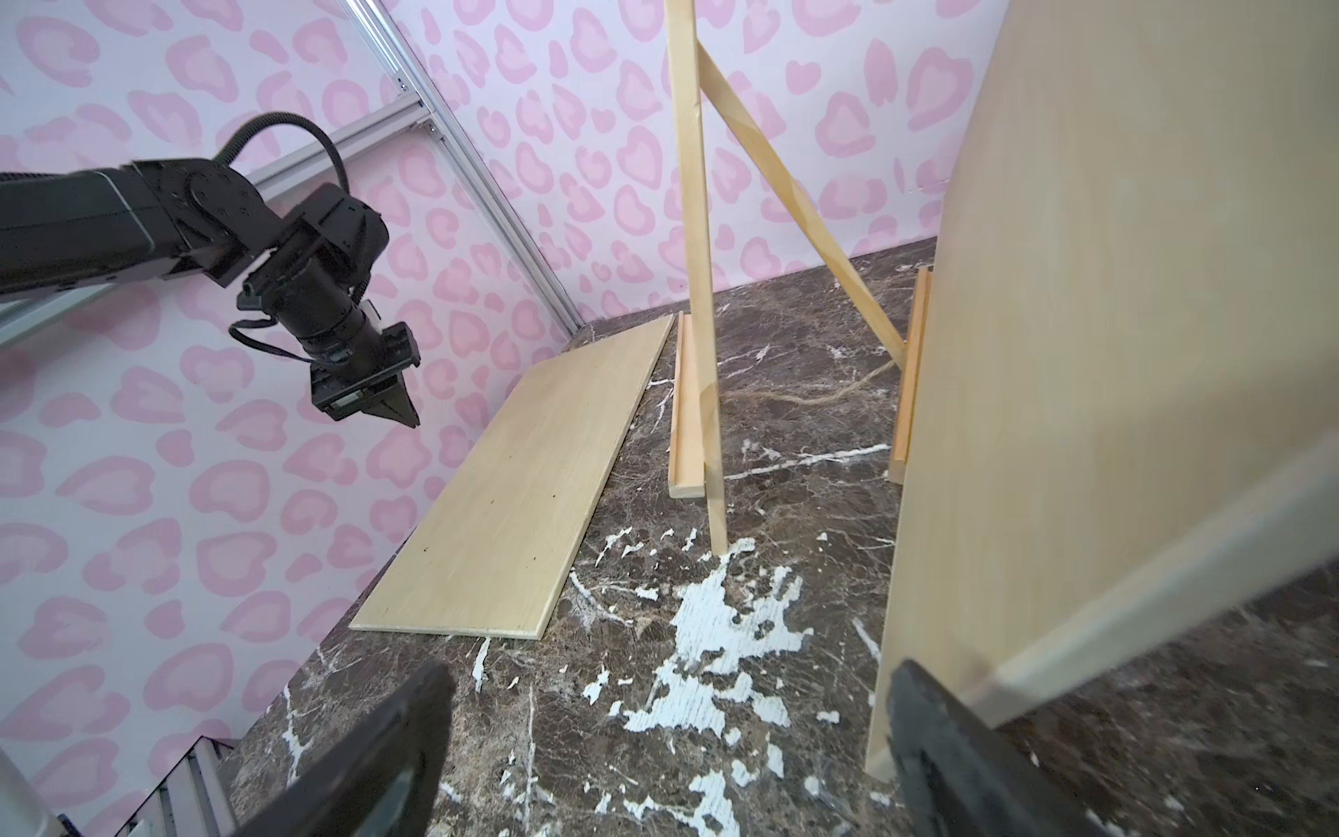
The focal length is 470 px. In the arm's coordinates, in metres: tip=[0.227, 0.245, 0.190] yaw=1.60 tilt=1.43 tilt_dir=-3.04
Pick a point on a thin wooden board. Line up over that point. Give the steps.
Thin wooden board: pixel (476, 577)
Spot straight below the gripper: below the image
Offset right in the image ~ -0.312 m
Offset up in the image ~ 0.248 m
Image right, in the arm's axes = (cos(yaw), sin(yaw)) = (cos(1.60), sin(1.60)) = (-0.029, 1.000)
Image up, in the arm's axes = (-sin(yaw), cos(yaw)) = (-1.000, -0.029)
Move = offset right * image right + offset up * image up = -0.312 * (-0.029, 1.000) + 0.248 * (-1.000, -0.029) = (-0.239, -0.319) m
Goal = tip + move = (0.227, 0.245) + (-0.239, -0.319) = (-0.012, -0.074) m
Distance to move = sqrt((-0.239)**2 + (-0.319)**2) = 0.399 m
Already lined up (within 0.02 m)? 0.399 >= 0.02, so no
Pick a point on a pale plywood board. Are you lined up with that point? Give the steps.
Pale plywood board: pixel (694, 176)
Spot straight below the gripper: below the image
Offset right in the image ~ 0.038 m
Offset up in the image ~ 0.196 m
Image right, in the arm's axes = (cos(yaw), sin(yaw)) = (cos(1.60), sin(1.60)) = (-0.029, 1.000)
Image up, in the arm's axes = (-sin(yaw), cos(yaw)) = (-1.000, -0.029)
Move = offset right * image right + offset up * image up = 0.038 * (-0.029, 1.000) + 0.196 * (-1.000, -0.029) = (-0.197, 0.032) m
Goal = tip + move = (0.227, 0.245) + (-0.197, 0.032) = (0.030, 0.277) m
Distance to move = sqrt((-0.197)**2 + 0.032**2) = 0.200 m
Lined up (within 0.02 m)? 0.200 >= 0.02, so no
